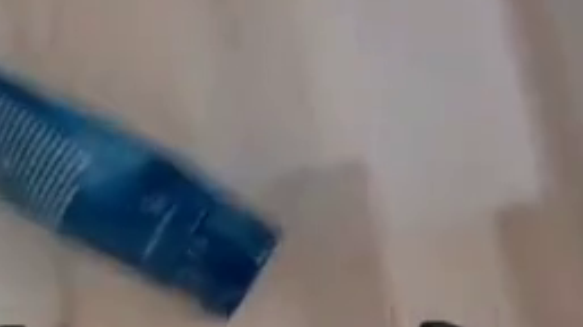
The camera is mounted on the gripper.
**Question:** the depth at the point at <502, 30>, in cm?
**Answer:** 20.8 cm from the camera.

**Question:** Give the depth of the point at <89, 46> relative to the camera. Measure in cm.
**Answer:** Approximately 21.2 cm.

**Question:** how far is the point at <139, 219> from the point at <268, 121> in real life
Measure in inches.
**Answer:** Around 1.9 in, point to point.

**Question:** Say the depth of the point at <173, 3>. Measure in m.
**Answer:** Roughly 0.212 m.

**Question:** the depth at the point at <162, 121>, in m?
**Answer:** That's 0.209 m.

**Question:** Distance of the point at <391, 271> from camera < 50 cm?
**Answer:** yes

